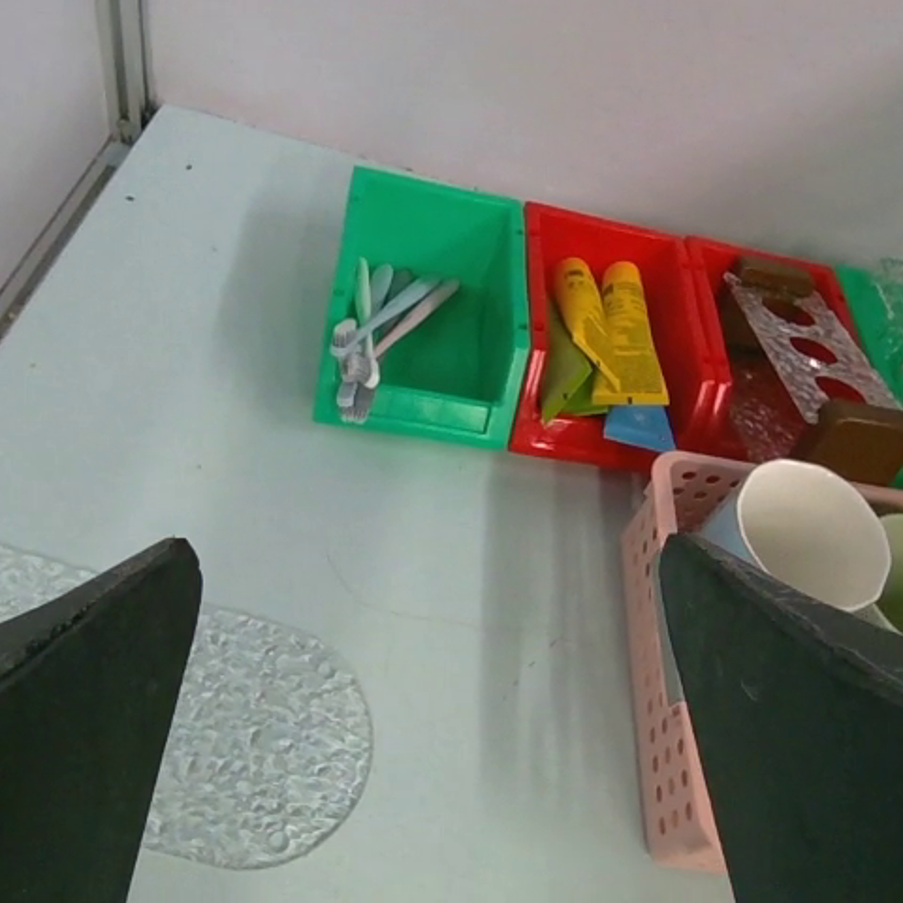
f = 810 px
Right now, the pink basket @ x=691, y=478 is 0.344 m from the gripper tips.
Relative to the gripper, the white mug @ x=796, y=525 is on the right.
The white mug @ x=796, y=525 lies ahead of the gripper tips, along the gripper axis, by 0.162 m.
